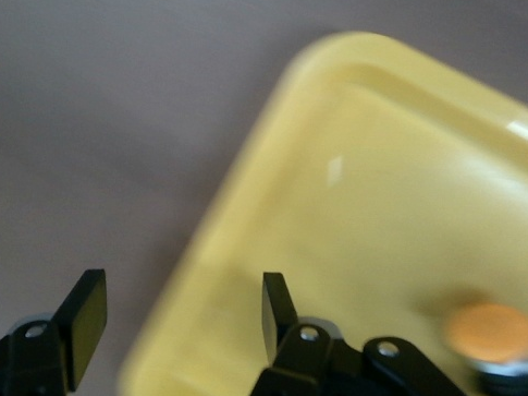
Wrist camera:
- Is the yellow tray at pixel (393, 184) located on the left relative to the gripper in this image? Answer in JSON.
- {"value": false}
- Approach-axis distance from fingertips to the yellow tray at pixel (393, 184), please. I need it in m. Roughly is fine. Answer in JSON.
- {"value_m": 0.07}
